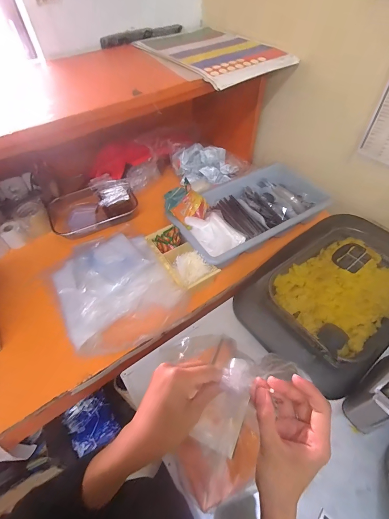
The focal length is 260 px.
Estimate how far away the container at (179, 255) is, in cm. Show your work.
Edges: (153, 233), (207, 283)
Actual size: about 20.8 cm
Size in the image = sqrt((207 - 153)^2 + (283 - 233)^2) = 74 px
Distance from the camera = focal length * actual size / size in the image = 260 * 20.8 / 74 = 73.1 cm
